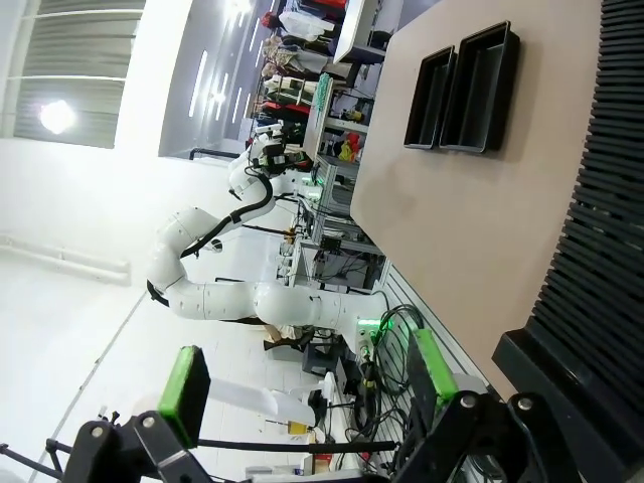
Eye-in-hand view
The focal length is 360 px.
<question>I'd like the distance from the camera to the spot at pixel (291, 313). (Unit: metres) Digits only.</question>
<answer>0.999</answer>
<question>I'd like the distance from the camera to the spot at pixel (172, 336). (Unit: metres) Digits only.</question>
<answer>3.773</answer>
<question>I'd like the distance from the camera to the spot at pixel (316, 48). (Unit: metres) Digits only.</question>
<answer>4.870</answer>
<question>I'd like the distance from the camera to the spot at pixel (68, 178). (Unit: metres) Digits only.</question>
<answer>3.785</answer>
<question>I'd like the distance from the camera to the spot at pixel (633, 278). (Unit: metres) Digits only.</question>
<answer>0.192</answer>
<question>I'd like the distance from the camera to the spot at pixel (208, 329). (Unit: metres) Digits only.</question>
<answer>4.103</answer>
